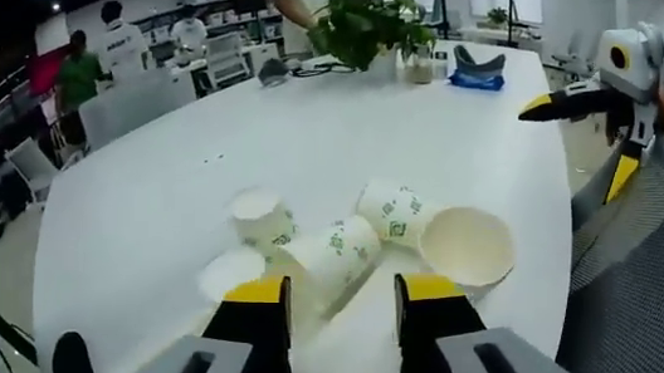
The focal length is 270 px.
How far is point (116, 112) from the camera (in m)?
0.747
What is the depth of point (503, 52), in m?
1.304
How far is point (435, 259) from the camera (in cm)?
16.3
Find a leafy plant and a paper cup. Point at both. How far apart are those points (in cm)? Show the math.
Leafy plant: at (360, 27), depth ≈ 69.2 cm
Paper cup: at (399, 215), depth ≈ 24.7 cm
Offset in the image plane ≈ 41.2 cm
Depth offset = 69.2 − 24.7 = 44.5 cm
Distance = √(offset in the image plane² + depth offset²) = √(41.2² + 44.5²) = 60.6 cm
